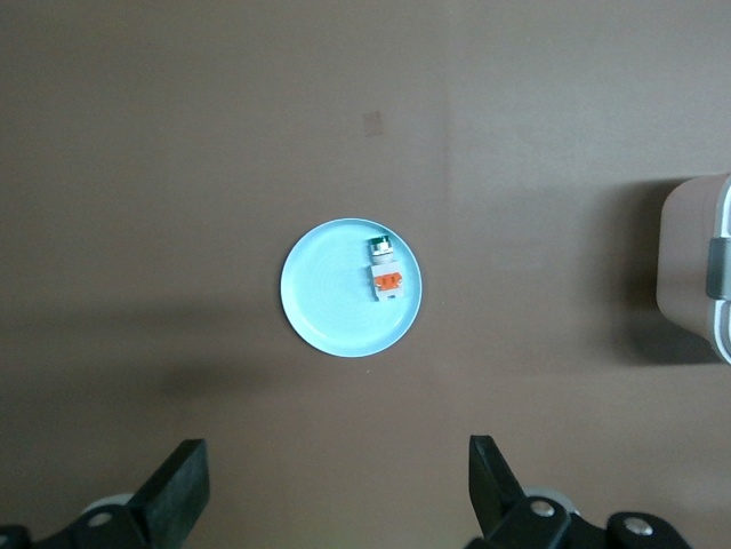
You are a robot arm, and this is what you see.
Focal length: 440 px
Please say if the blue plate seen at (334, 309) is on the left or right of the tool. Left
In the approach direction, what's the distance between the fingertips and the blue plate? 432 millimetres
